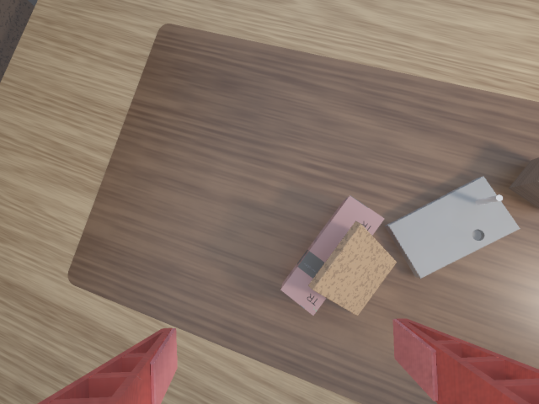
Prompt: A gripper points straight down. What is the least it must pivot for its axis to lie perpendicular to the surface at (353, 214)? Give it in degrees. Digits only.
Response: 0

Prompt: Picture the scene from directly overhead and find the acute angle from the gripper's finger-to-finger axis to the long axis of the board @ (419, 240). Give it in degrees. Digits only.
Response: 25

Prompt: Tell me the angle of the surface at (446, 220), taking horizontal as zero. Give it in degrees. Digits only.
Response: 0

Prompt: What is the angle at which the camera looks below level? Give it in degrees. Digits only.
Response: 81

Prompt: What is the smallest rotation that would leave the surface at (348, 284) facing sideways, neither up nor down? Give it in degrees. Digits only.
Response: 42

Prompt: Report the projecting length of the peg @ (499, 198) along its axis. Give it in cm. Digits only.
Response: 2.6

